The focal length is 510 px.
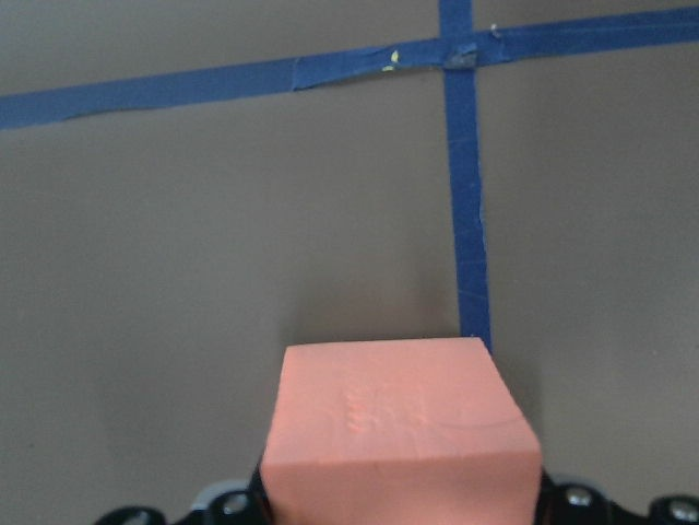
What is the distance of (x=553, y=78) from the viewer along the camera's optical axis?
0.505 ft

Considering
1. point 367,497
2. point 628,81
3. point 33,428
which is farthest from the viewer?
point 33,428

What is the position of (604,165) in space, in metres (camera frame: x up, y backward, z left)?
(0.031, -0.158, -0.079)

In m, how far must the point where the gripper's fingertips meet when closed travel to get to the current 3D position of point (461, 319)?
0.047

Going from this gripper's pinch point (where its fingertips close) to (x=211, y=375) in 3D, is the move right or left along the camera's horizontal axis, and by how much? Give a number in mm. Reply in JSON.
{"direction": "left", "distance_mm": 59}

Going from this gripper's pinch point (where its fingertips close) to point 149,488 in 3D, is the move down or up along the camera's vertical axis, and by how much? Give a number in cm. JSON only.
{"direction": "down", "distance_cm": 2.1}

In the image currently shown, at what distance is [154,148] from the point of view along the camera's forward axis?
6.28 inches

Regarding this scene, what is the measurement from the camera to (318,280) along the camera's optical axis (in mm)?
165

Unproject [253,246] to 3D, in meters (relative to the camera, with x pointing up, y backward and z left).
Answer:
(0.006, -0.164, 0.031)

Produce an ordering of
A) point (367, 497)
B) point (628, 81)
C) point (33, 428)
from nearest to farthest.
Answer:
point (367, 497) → point (628, 81) → point (33, 428)

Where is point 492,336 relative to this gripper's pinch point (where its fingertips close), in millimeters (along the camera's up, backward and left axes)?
(34, -7, -34)

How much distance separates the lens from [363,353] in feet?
0.509

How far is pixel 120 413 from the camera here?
174 mm

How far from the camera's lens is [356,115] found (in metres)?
0.157

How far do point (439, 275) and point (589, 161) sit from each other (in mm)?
58

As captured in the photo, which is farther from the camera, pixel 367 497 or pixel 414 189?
pixel 414 189

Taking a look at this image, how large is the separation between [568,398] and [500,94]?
102mm

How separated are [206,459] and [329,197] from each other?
100 millimetres

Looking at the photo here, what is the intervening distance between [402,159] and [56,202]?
112 mm

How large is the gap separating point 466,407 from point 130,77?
0.138 meters

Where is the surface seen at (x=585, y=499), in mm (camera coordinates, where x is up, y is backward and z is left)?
(-56, -120, -56)

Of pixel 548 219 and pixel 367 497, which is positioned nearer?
pixel 367 497

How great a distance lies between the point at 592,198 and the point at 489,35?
2.34 inches

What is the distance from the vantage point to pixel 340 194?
0.161 meters

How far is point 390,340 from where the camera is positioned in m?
0.164

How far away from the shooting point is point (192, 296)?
167 mm

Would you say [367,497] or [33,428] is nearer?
[367,497]
